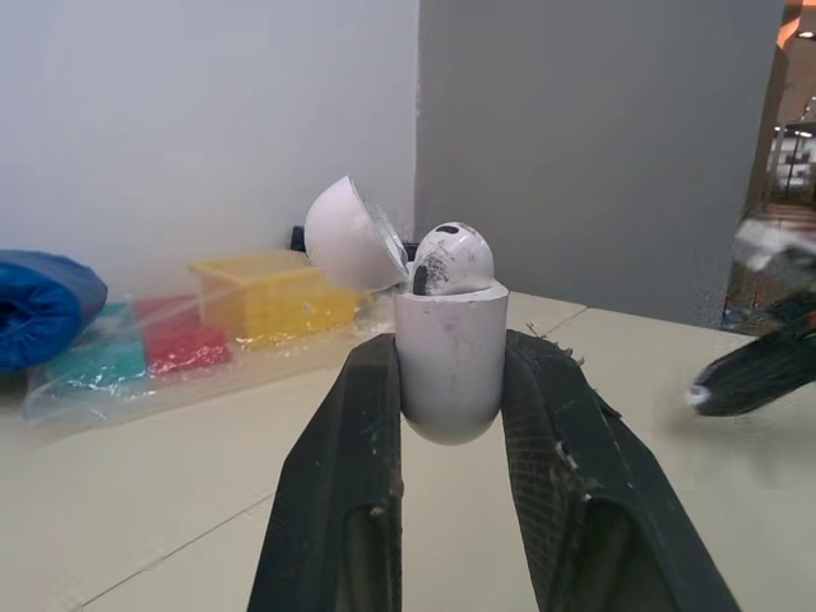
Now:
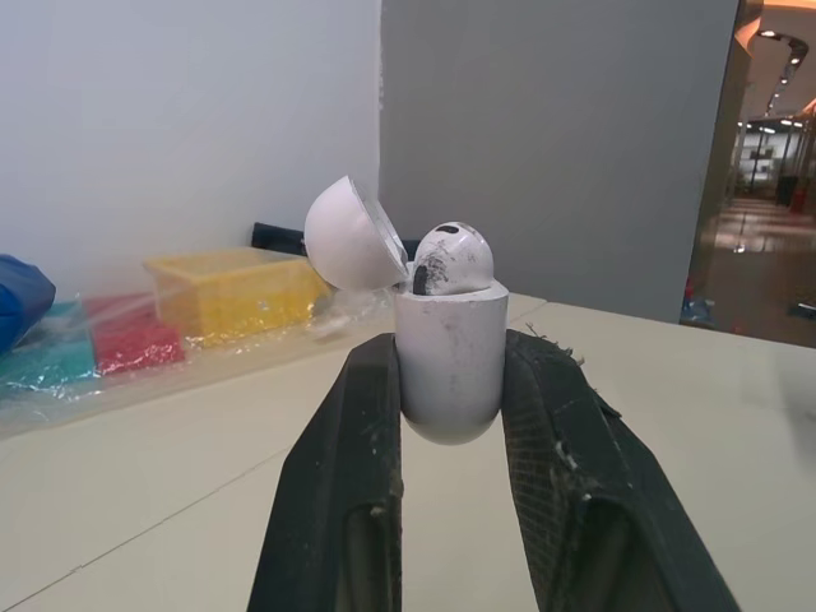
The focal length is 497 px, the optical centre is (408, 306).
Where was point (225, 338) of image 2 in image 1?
[273, 340]
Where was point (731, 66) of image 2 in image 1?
[777, 64]
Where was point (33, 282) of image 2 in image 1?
[88, 283]
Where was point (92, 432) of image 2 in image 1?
[152, 432]
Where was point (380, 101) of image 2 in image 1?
[415, 106]
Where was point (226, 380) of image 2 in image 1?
[277, 382]
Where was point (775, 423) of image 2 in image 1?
out of view
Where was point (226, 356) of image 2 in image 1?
[275, 358]
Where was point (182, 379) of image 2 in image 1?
[234, 380]
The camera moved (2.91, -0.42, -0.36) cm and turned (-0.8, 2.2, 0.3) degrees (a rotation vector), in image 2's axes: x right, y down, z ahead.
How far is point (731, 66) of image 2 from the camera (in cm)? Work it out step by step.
In image 1: (777, 64)
Lens distortion: too large to triangulate
Depth: about 71.3 cm
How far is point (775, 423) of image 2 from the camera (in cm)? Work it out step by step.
In image 1: out of view, so can't triangulate
Depth: about 37.5 cm
